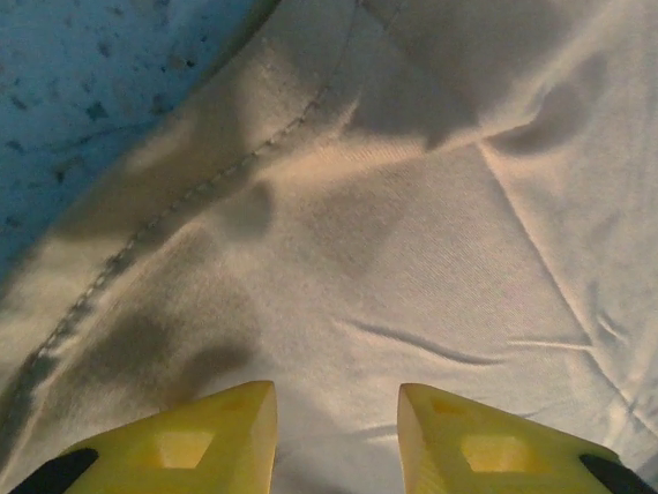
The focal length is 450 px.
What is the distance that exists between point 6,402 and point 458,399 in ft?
0.260

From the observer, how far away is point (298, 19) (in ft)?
0.232

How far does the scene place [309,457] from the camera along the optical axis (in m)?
0.132

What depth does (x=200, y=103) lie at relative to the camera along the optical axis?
70 mm

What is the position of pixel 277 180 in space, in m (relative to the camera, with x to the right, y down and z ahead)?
(-0.010, -0.012, 0.084)

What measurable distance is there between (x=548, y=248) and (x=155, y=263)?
11.4 cm

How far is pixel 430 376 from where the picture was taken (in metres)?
0.141

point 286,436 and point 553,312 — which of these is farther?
point 553,312

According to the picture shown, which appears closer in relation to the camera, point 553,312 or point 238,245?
point 238,245

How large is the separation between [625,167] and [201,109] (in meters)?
0.128

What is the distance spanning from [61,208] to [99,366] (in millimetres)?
32

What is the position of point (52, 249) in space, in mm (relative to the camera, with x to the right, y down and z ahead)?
(-43, 0, 69)

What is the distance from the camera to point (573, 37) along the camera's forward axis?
100 millimetres

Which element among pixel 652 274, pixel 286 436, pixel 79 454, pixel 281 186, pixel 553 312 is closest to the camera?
pixel 79 454

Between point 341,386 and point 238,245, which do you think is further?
point 341,386

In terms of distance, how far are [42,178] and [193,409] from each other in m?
0.044

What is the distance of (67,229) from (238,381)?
0.052 meters

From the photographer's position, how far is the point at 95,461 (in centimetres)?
6.1

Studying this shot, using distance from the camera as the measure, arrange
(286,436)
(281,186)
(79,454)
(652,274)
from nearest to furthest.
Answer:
(79,454) < (281,186) < (286,436) < (652,274)

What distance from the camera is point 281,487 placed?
0.434ft

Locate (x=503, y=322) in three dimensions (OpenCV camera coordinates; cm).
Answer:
(5.7, 2.4, 14.5)

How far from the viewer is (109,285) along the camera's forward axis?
0.251 ft

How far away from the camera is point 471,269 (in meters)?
0.124
